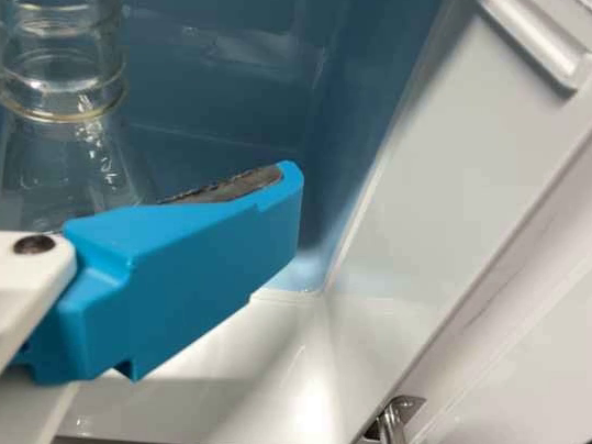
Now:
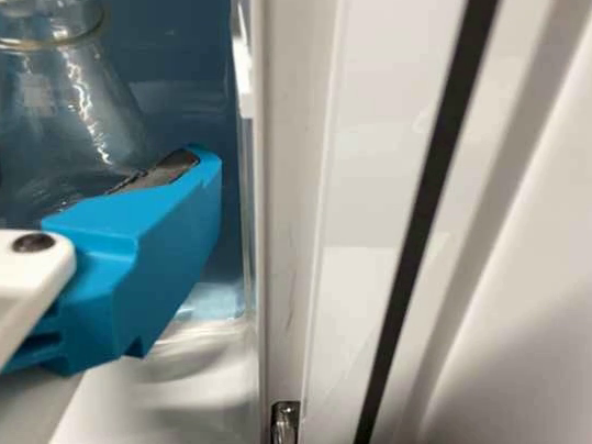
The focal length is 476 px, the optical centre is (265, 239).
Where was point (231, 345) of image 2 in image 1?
[302, 321]
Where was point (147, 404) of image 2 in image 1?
[219, 369]
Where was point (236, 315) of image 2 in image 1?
[307, 291]
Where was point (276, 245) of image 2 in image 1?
[519, 238]
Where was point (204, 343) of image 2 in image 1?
[275, 314]
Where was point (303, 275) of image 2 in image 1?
[532, 275]
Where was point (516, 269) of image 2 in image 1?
out of view
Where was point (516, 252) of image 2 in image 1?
out of view
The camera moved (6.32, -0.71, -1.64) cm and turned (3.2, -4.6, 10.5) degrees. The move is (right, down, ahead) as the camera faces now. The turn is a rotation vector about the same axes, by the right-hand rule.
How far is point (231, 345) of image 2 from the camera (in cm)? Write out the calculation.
In image 1: (302, 321)
Lens distortion: small
Corrected for the turn = (302, 321) rotated by (-3.2, 4.6, -10.5) degrees = (358, 338)
Shift in x = 358 - 231 = 127 px
Pixels from centre = 358 - 265 = 93 px
Depth = (focal length · move right - pixels from centre · move ahead) / shift = (476 · 6.32 - 93 · (-1.64)) / 127 = (3008.32 - (-152.52)) / 127 = 3160.84 / 127 = 24.9 cm
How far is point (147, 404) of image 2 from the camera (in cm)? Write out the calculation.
In image 1: (219, 369)
Lens distortion: small
Corrected for the turn = (219, 369) rotated by (-3.2, 4.6, -10.5) degrees = (284, 400)
Shift in x = 284 - 147 = 137 px
Pixels from centre = 284 - 265 = 19 px
Depth = (focal length · move right - pixels from centre · move ahead) / shift = (476 · 6.32 - 19 · (-1.64)) / 137 = (3008.32 - (-31.16)) / 137 = 3039.48 / 137 = 22.2 cm
